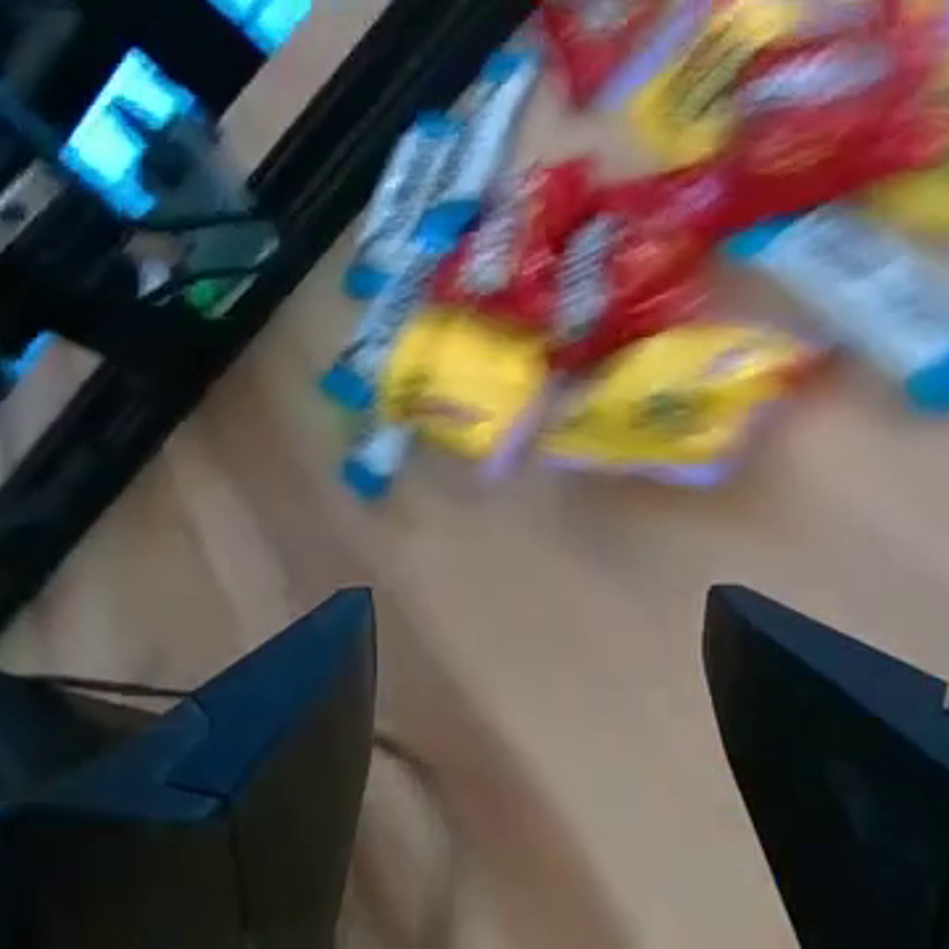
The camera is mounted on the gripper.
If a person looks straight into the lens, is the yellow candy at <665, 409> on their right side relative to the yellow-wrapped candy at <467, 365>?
No
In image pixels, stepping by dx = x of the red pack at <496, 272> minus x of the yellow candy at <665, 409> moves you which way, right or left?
Left
